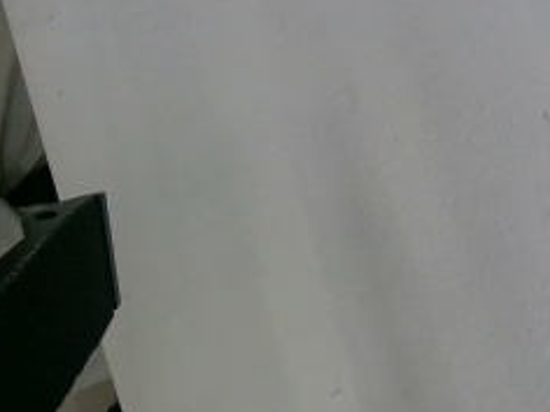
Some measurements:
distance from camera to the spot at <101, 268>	0.097 m.
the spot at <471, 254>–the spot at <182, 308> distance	0.139 m.
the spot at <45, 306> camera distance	0.078 m.
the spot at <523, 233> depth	0.230 m.
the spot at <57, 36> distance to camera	0.270 m.
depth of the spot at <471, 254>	0.232 m.
